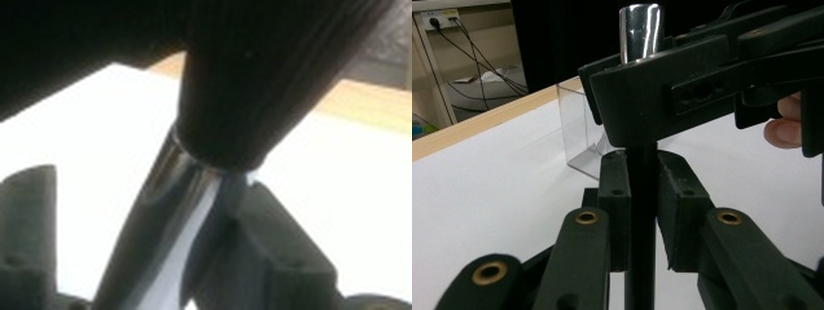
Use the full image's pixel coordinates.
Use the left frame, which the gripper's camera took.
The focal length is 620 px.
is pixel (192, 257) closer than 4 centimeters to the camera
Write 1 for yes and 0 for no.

0

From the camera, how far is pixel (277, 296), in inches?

3.5 inches

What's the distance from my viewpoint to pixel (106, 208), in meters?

0.397 meters

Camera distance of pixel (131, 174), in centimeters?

43.0 centimeters

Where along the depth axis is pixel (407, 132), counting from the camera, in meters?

0.482 meters

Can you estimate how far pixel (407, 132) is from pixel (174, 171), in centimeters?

43.0 centimeters

